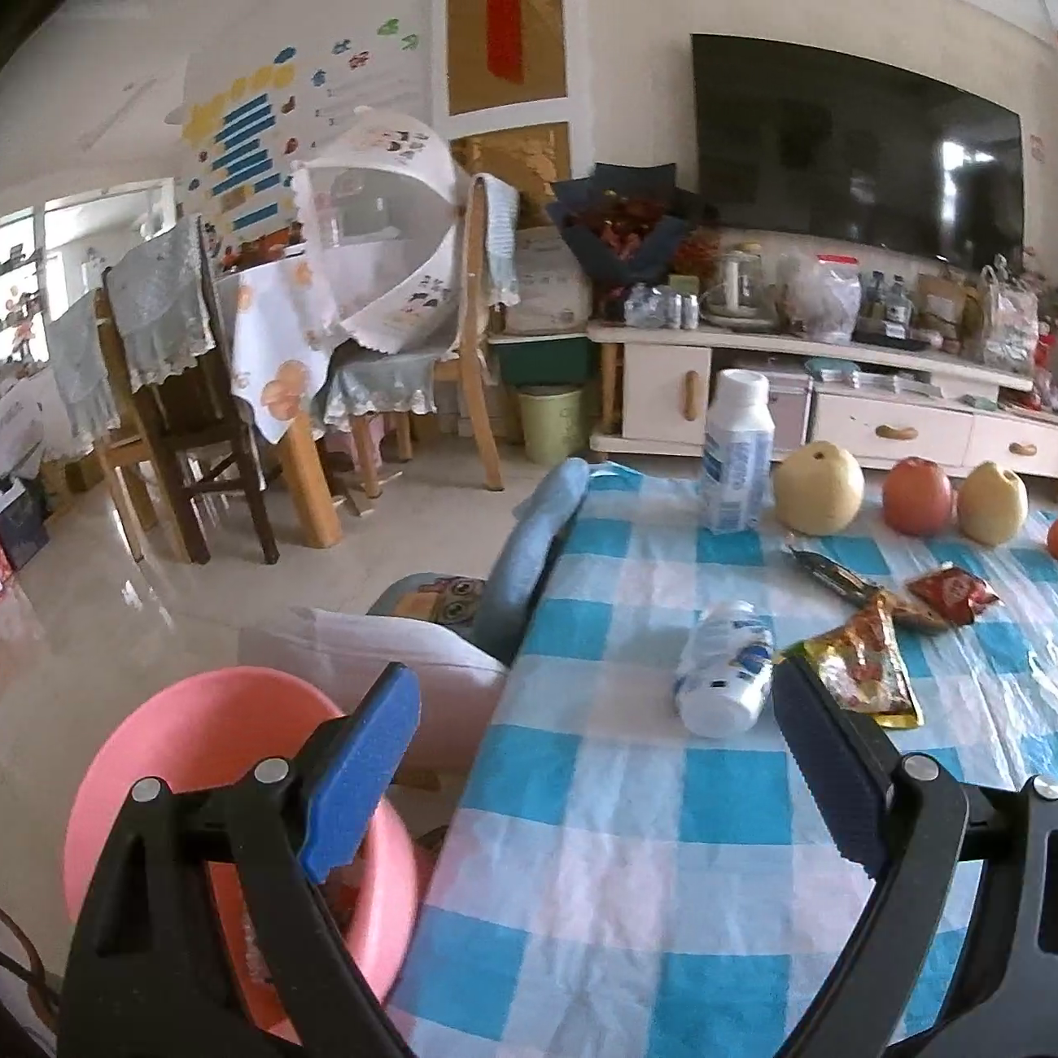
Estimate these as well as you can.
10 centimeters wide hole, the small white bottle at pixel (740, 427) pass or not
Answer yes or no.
yes

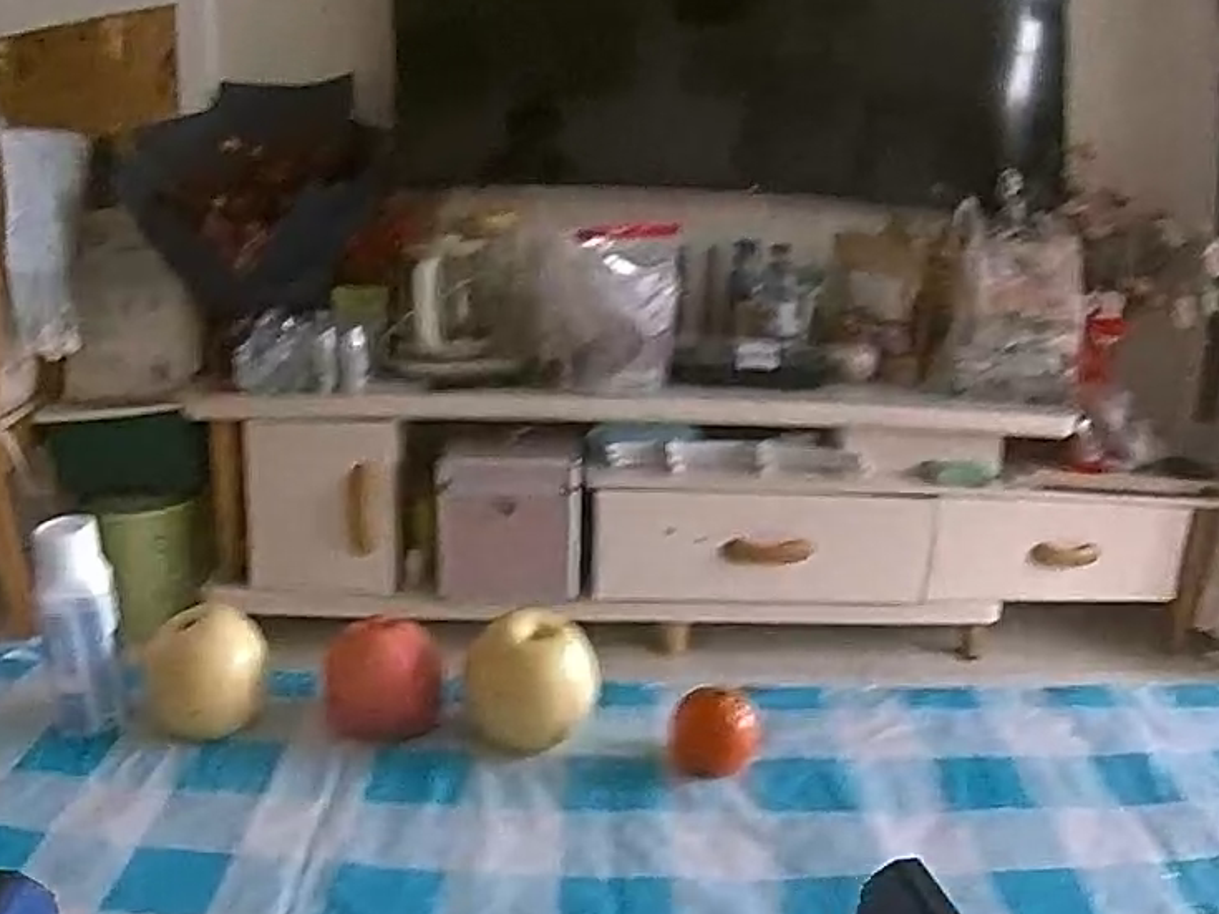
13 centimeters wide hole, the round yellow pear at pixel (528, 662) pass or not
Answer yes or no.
yes

